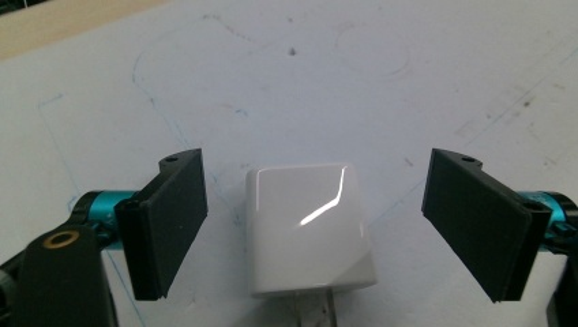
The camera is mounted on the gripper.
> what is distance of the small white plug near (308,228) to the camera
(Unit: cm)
Maybe 11.2 cm.
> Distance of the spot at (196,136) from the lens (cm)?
16.0 cm or so.
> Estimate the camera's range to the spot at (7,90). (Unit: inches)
6.7 in.
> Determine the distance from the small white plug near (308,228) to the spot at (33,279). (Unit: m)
0.080 m or so.
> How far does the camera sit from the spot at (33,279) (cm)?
Roughly 5.1 cm.
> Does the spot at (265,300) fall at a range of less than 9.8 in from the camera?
yes
